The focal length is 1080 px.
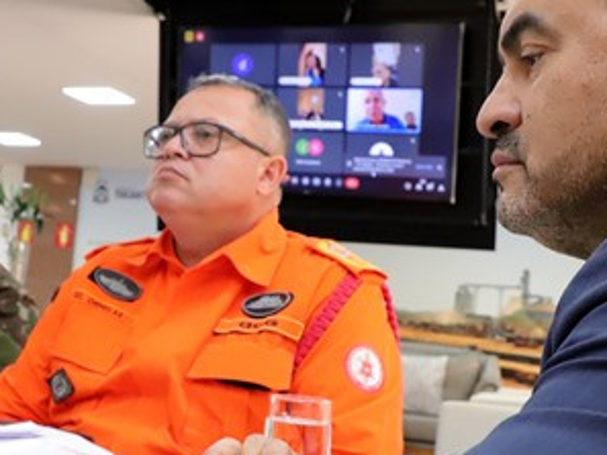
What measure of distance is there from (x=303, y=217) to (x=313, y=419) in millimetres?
2828

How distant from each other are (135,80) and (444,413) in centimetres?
476

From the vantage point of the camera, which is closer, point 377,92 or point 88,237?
point 377,92

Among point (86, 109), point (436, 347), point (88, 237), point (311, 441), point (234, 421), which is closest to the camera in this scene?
point (311, 441)

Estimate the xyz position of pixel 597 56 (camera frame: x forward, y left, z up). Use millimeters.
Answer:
(891, -233, 135)

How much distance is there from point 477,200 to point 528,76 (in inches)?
118

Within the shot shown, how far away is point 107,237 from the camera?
13094mm

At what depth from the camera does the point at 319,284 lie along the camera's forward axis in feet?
6.38

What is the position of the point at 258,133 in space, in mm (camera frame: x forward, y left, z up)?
(2147, 90, 183)

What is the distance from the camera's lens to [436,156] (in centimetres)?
389

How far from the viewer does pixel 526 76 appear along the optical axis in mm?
948

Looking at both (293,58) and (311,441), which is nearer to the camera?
(311,441)

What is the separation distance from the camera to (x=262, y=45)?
4245mm

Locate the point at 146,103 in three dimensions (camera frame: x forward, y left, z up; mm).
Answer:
(9128, 1328, 1041)

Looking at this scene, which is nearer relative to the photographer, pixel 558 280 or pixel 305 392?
pixel 305 392

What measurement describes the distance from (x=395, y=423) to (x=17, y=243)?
11545 mm

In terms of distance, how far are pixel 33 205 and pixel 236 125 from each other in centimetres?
1039

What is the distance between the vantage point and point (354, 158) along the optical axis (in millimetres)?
3980

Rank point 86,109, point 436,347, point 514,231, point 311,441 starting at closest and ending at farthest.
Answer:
point 514,231
point 311,441
point 436,347
point 86,109

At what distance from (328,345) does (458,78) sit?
89.7 inches

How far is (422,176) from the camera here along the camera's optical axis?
3.90 m

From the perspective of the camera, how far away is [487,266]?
35.5 feet

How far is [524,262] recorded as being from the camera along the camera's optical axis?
34.6 ft
